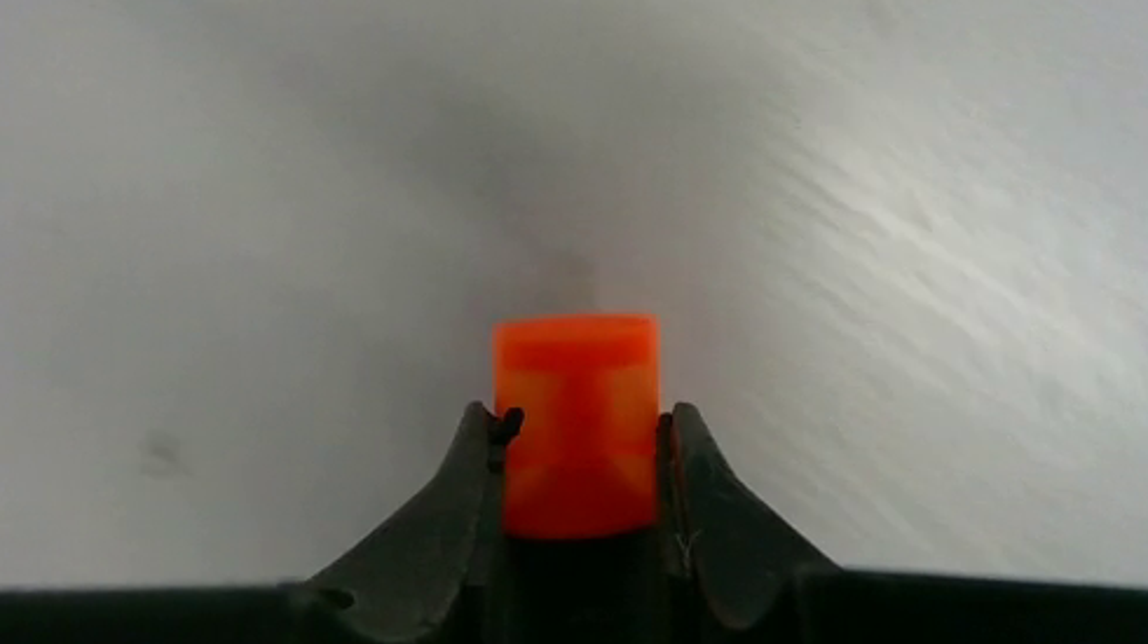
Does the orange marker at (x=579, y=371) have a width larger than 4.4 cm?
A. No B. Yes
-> A
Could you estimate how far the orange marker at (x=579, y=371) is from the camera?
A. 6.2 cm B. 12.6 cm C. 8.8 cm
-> B
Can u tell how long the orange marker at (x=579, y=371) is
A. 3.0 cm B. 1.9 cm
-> A
